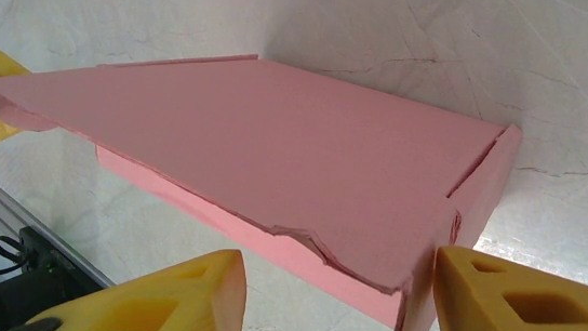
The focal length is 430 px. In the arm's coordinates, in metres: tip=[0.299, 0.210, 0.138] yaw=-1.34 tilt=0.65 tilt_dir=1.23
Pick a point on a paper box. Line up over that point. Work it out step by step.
Paper box: pixel (344, 181)
Spot straight below the gripper: (481, 156)
Offset right in the image ≈ -0.009 m
Offset up in the image ≈ 0.014 m, after correcting for the viewing angle (in raw pixels, the point is below the landing spot)
Image right, in the arm's axes = (cos(yaw), sin(yaw)) = (cos(-1.34), sin(-1.34)) = (0.229, -0.973)
Image up, in the arm's axes = (-sin(yaw), cos(yaw)) = (0.973, 0.229)
Move = offset right × image right + offset up × image up = -0.009 × (0.229, -0.973) + 0.014 × (0.973, 0.229) = (0.012, 0.012) m
New position = tip + move = (0.299, 0.210) + (0.012, 0.012) = (0.311, 0.222) m
Distance to move = √(0.012² + 0.012²) = 0.017 m
Lined up before moving (within 0.02 m)? 0.017 < 0.02, so yes
